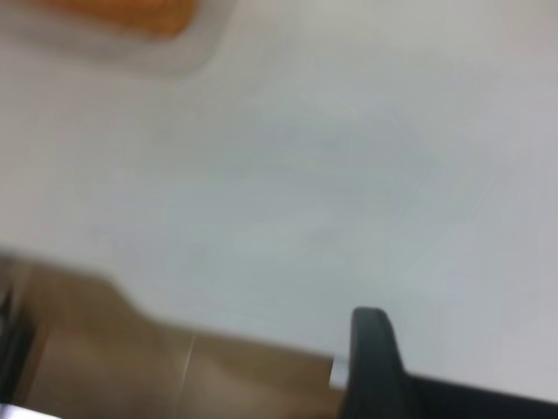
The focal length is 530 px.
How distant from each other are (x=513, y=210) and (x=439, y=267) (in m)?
0.075

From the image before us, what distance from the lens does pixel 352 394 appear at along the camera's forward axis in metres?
0.089

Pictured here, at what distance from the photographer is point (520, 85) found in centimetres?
43.9

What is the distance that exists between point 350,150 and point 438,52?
116mm

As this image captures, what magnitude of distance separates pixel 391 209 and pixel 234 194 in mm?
121

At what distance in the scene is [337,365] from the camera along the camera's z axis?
1.240 feet

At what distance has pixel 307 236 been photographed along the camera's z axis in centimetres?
40.1

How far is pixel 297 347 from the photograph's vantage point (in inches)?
14.99

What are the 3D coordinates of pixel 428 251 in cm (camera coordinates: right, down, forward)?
(11.6, 2.9, 40.2)

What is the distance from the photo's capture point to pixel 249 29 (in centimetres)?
44.5

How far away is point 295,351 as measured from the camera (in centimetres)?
38.0

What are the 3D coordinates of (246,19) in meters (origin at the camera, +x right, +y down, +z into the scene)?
(-0.023, -0.163, 0.447)

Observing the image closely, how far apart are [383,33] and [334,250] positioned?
191 mm

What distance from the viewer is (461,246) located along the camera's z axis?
0.403 m

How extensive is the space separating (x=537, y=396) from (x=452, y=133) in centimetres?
20.4

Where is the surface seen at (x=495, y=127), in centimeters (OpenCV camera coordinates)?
(17.8, -6.9, 42.9)

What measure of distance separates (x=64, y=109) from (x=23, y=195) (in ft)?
0.246

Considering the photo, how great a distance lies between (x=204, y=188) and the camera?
40.8 cm
